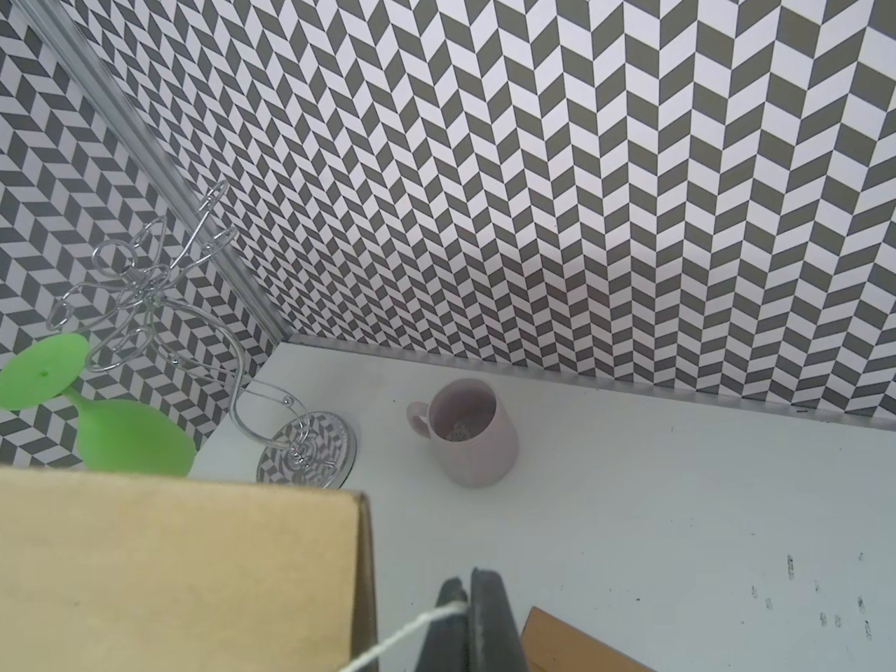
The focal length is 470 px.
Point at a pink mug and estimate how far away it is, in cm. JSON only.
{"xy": [488, 435], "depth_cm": 53.1}
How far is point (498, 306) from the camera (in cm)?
62.1
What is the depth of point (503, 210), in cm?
51.4
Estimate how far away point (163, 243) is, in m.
0.720
